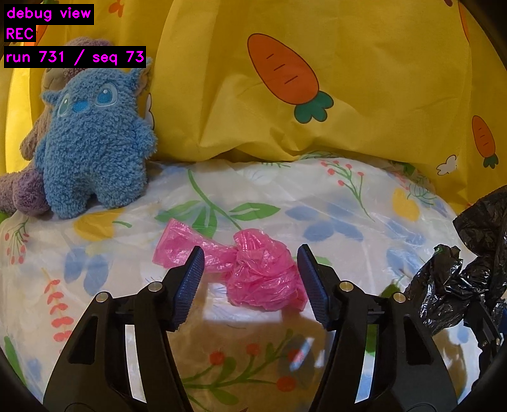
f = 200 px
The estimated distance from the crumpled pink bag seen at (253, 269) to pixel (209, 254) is 31 mm.
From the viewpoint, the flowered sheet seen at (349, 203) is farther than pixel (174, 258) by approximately 114 mm.
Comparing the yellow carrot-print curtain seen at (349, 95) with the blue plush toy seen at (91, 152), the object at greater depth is the yellow carrot-print curtain.
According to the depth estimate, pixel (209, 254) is 123 mm from the camera.
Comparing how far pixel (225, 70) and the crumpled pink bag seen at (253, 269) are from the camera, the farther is pixel (225, 70).
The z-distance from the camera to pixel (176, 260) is 122 mm.
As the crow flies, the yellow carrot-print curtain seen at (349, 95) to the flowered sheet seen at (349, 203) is 163 mm.
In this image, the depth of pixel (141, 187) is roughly 218 mm.
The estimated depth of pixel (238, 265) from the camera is 117 mm.
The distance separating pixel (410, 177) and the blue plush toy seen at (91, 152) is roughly 523 mm.
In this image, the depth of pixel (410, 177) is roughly 291 mm.
